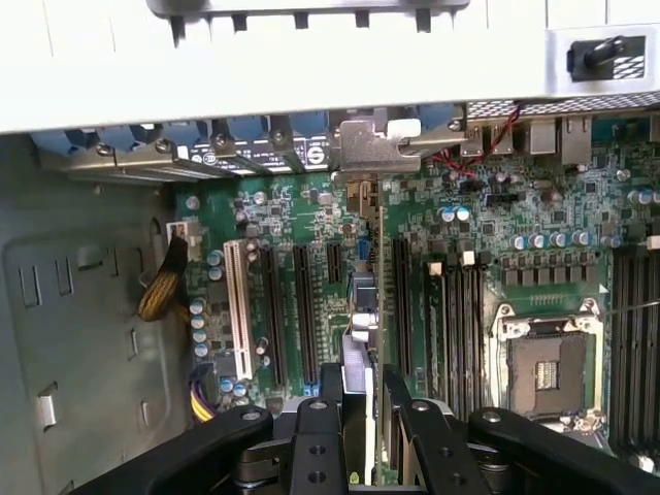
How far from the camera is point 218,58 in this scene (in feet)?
0.317

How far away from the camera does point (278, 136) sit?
139 mm

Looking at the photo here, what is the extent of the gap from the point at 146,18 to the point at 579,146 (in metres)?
0.269

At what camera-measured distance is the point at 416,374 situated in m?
0.267

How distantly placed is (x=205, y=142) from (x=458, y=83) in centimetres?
8.5

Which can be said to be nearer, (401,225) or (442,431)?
(442,431)

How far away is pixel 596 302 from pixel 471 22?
0.656 ft

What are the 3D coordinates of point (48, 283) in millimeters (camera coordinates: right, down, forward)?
(-100, 11, 144)

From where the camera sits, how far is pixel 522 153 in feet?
0.758

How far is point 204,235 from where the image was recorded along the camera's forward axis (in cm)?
25.3

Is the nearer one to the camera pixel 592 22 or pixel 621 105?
pixel 621 105

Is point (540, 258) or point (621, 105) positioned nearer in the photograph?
point (621, 105)

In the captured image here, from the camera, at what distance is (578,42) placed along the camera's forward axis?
9.9cm

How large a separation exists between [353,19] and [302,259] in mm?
157

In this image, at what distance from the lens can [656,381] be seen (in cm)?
26.9

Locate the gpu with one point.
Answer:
(368, 309)

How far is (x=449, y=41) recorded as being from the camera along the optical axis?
0.098m

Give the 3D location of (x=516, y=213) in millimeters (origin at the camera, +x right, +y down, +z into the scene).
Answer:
(118, -24, 255)
